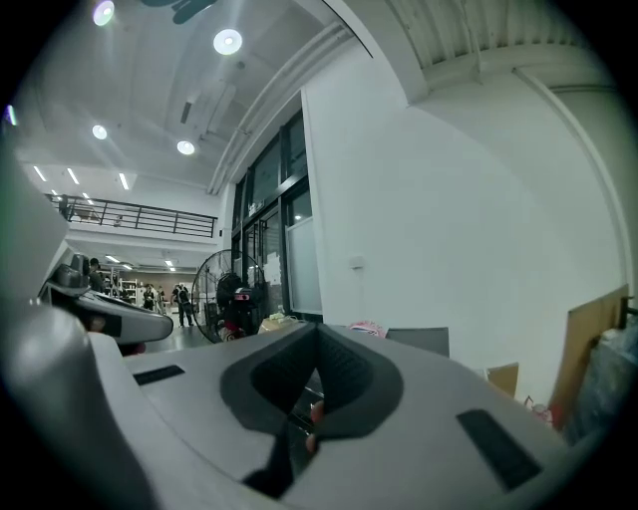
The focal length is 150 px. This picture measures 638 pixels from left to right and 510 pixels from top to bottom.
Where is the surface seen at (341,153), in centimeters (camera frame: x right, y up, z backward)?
(20.6, 92.6, -125.4)

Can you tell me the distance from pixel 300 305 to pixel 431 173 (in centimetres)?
199.4

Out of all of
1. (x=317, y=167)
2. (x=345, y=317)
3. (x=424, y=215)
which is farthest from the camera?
(x=317, y=167)

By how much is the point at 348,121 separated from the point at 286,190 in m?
1.375

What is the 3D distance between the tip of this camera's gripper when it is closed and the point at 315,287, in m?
1.754

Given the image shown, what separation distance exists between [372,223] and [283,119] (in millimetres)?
3378

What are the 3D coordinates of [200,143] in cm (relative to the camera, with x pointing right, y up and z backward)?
(-350.8, 322.7, -317.8)

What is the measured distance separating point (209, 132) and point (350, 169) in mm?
4613

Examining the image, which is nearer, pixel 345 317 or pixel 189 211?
pixel 345 317

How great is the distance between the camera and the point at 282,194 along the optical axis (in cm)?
235.3

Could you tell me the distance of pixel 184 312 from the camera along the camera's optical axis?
372.9 centimetres

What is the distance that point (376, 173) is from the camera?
1.020 m

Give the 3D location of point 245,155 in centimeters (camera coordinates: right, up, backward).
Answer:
(-198.5, 261.6, -341.6)

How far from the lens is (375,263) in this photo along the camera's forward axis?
3.270 feet

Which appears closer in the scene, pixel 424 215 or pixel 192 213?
pixel 424 215

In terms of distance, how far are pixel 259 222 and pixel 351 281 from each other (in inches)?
96.48

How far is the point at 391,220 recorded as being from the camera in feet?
3.070

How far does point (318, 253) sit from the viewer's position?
1.353 m

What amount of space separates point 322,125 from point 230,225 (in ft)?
12.577

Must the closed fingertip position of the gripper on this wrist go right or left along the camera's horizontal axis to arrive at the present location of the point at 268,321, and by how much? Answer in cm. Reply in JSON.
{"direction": "left", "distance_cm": 60.2}

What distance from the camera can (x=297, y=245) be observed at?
2.120 m

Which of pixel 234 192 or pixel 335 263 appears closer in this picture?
pixel 335 263

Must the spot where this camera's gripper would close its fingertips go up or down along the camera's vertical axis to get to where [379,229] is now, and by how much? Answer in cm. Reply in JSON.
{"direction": "up", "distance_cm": 21.3}

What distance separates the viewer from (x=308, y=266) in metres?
1.933

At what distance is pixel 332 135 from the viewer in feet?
4.422

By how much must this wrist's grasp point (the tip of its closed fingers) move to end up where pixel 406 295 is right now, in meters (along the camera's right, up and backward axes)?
(0.543, -0.211, -0.731)

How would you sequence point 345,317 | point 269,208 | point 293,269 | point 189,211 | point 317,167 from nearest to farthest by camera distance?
1. point 345,317
2. point 317,167
3. point 293,269
4. point 269,208
5. point 189,211
